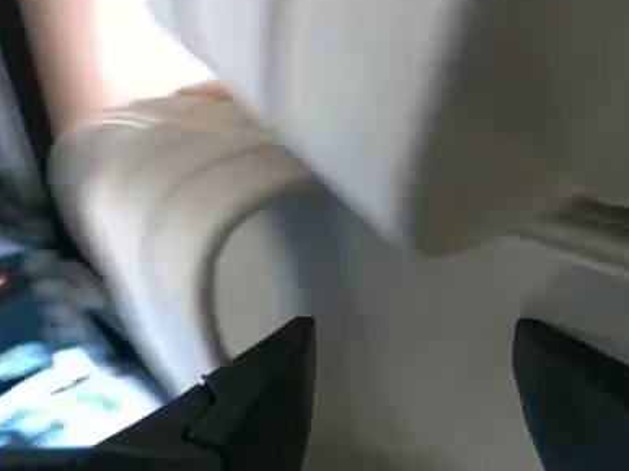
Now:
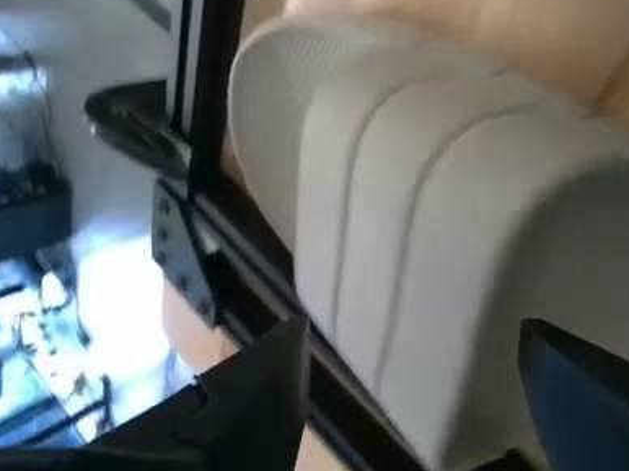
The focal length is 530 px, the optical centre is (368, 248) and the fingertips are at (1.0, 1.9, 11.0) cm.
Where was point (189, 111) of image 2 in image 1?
[29, 189]
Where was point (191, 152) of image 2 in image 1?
[41, 224]
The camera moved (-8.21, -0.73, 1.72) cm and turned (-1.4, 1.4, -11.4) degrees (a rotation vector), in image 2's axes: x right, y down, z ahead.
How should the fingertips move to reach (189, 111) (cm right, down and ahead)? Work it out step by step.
Match in image 1: (29, 189)
Lens distortion: small
Without the rotation = (29, 189) rotated by (1.4, -1.4, 11.4) degrees = (29, 106)
Shift in x = 29 - 189 = -160 px
Pixels from centre = 29 - 368 = -339 px
Depth = (focal length × move right - pixels from centre × move ahead) / shift = (530 × (-8.21) - (-339) × 1.72) / (-160) = (-4351.3 - (-583.08)) / (-160) = -3768.22 / (-160) = 23.6 cm
Right of the camera = (x - centre x) × depth / focal length = (189 - 368) × 23.6 / 530 = -8.0 cm
Down from the camera = (y - centre y) × depth / focal length = (111 - 248) × 23.6 / 530 = -6.1 cm
Offset = (right, down, depth) - fingertips = (-8.0, -6.1, 23.6) - (1.0, 1.9, 11.0) = (-9.0, -8.0, 12.6) cm
If I closed now, would that point be between the fingertips? no
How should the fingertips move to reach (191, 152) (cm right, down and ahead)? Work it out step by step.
Match in image 1: (41, 224)
Lens distortion: small
Without the rotation = (41, 224) rotated by (1.4, -1.4, 11.4) degrees = (35, 144)
Shift in x = 35 - 191 = -156 px
Pixels from centre = 35 - 368 = -333 px
Depth = (focal length × move right - pixels from centre × move ahead) / shift = (530 × (-8.21) - (-333) × 1.72) / (-156) = (-4351.3 - (-572.76)) / (-156) = -3778.54 / (-156) = 24.2 cm
Right of the camera = (x - centre x) × depth / focal length = (191 - 368) × 24.2 / 530 = -8.1 cm
Down from the camera = (y - centre y) × depth / focal length = (152 - 248) × 24.2 / 530 = -4.4 cm
Offset = (right, down, depth) - fingertips = (-8.1, -4.4, 24.2) - (1.0, 1.9, 11.0) = (-9.1, -6.3, 13.2) cm
If I closed now, would that point be between the fingertips? no
